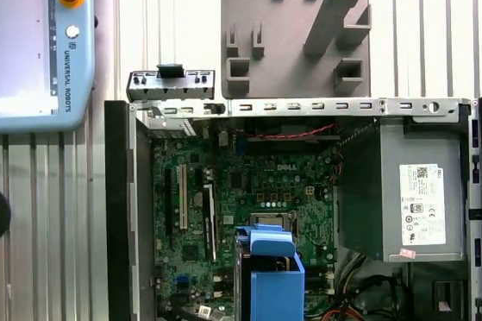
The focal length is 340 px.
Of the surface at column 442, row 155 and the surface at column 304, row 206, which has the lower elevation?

surface at column 304, row 206

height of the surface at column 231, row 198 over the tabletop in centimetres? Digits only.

1.8

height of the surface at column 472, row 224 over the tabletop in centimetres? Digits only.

16.8

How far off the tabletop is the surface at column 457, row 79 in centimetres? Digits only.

0.0

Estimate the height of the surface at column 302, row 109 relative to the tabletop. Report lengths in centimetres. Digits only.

17.3

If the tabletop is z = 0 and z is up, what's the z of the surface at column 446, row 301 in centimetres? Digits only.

15.7

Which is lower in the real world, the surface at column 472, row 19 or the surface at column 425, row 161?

surface at column 472, row 19

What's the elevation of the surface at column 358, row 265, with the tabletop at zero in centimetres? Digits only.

3.5

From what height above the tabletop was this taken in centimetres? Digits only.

48.1

